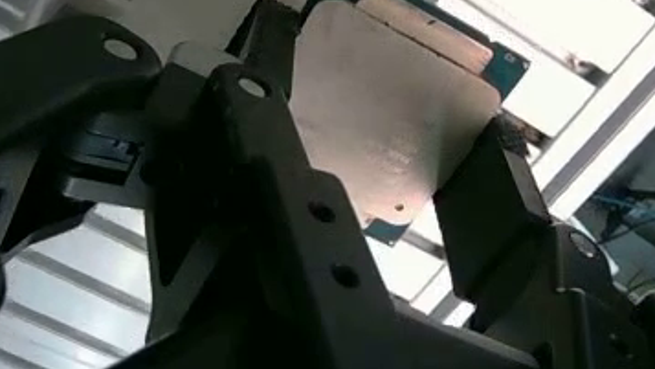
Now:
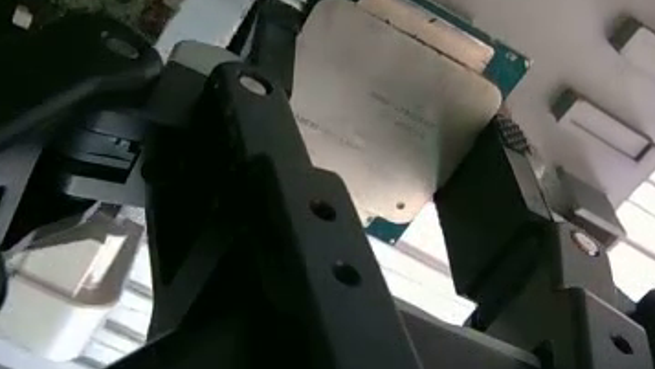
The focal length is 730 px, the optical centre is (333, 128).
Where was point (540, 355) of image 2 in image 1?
on the gripper
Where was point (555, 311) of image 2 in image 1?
on the gripper
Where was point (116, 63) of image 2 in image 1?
on the gripper
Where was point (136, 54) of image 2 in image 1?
on the gripper
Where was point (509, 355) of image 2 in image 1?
on the gripper
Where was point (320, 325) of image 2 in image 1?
on the gripper
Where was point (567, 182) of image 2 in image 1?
hidden
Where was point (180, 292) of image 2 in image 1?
on the gripper
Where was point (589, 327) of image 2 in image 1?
on the gripper
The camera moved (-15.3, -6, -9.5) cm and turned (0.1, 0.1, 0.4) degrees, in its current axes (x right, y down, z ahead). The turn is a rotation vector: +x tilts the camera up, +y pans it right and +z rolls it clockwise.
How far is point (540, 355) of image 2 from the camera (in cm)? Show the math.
Same point in image 1: it moves with the camera, so can't triangulate
Depth by eye ≈ 9.8 cm
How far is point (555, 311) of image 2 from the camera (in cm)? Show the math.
Same point in image 1: it moves with the camera, so can't triangulate
Depth by eye ≈ 10.4 cm
